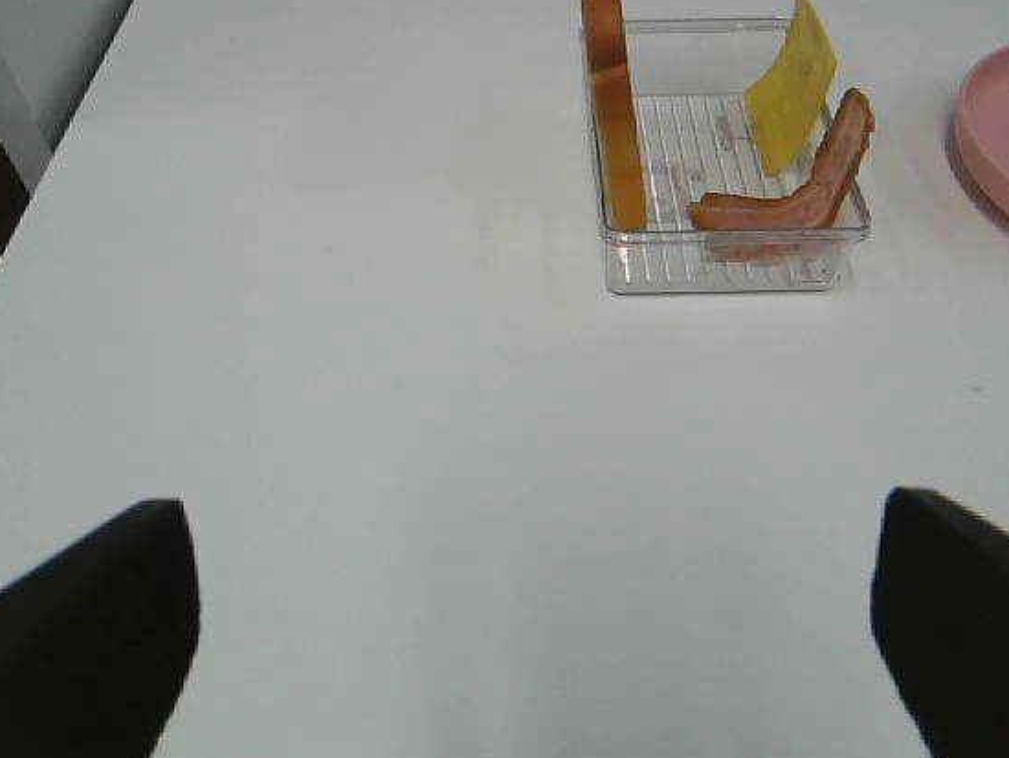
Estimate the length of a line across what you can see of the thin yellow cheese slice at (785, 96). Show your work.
Actual size: about 8.3 cm
Edge pixels: (759, 153), (821, 22)
Apparent size = sqrt((821 - 759)^2 + (153 - 22)^2) = 145 px
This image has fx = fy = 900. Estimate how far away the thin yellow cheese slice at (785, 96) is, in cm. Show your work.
Depth = focal length * actual size / apparent size = 900 * 8.3 / 145 = 51.5 cm
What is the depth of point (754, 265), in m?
0.473
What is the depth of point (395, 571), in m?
0.377
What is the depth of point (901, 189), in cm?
53.8
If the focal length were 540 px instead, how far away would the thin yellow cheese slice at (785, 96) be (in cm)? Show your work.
Depth = focal length * actual size / apparent size = 540 * 8.3 / 145 = 30.9 cm
